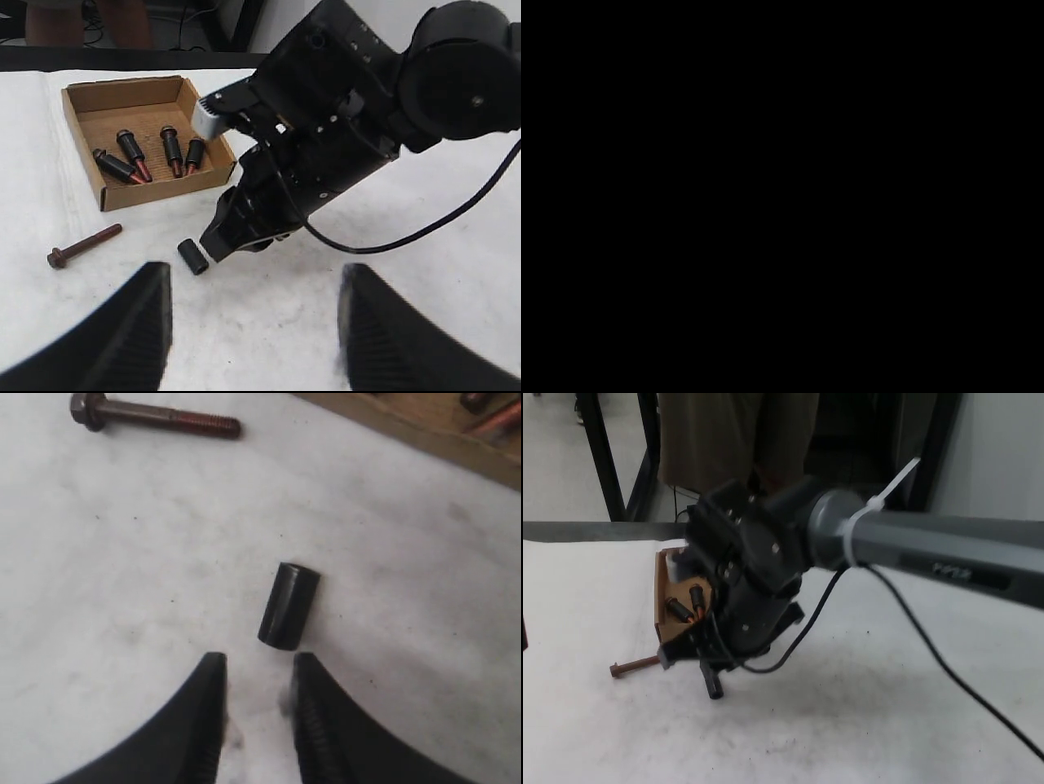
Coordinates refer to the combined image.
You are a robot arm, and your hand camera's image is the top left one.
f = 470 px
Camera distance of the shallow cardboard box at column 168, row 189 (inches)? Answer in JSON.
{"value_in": 19.7}
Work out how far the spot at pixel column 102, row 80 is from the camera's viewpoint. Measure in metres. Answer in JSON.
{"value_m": 0.601}
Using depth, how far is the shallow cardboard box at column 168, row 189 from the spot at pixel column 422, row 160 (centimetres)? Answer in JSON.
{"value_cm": 39.6}
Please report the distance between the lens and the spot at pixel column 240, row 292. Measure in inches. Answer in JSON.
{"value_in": 18.7}
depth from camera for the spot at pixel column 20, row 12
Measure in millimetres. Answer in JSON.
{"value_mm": 1624}
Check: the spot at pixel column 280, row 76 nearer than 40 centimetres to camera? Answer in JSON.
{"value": true}
